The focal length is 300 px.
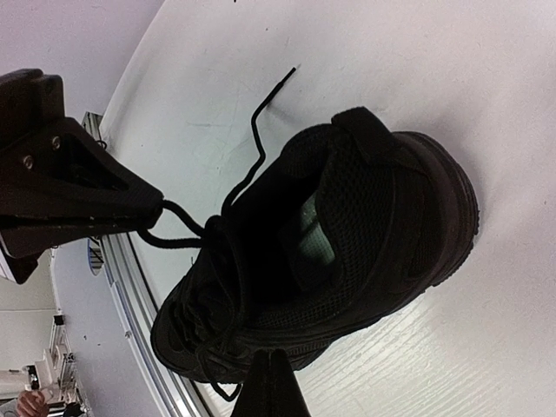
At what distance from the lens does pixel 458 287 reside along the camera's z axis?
15.0cm

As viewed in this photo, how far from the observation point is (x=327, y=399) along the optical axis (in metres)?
0.193

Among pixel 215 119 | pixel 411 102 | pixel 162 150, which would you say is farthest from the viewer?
pixel 162 150

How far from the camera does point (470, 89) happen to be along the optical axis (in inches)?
5.95

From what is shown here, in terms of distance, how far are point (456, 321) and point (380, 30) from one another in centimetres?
21.1

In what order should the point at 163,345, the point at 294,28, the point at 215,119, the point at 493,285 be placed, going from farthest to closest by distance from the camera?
1. the point at 215,119
2. the point at 294,28
3. the point at 163,345
4. the point at 493,285

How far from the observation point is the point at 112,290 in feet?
1.330

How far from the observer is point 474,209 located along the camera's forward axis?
0.124m

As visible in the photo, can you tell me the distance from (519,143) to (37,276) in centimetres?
192.3

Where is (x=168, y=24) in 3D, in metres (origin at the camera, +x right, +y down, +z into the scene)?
(-0.173, -0.309, 0.416)

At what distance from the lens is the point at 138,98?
0.440 metres

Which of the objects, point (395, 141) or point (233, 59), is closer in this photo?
point (395, 141)

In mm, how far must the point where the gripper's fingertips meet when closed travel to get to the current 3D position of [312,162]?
67

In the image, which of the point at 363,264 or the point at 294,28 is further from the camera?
the point at 294,28

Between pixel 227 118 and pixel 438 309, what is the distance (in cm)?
25.0

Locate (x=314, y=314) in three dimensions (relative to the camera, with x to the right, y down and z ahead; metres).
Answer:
(0.017, 0.041, 0.111)

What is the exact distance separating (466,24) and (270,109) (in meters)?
0.176

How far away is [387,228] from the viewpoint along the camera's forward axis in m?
0.090

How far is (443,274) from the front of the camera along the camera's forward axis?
0.456 ft

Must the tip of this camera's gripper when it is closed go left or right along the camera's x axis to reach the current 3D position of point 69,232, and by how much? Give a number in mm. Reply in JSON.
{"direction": "left", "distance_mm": 88}

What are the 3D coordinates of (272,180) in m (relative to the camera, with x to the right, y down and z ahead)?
(0.000, -0.013, 0.135)

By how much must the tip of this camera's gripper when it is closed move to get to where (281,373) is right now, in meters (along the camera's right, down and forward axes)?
(0.000, -0.005, -0.019)

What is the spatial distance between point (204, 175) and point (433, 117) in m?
0.221

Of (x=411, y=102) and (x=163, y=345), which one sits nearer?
(x=411, y=102)

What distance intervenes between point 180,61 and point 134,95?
0.142m

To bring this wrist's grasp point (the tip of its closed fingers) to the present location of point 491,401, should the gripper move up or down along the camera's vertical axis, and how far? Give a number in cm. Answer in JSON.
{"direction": "down", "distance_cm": 6.7}

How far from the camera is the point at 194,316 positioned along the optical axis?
169 millimetres
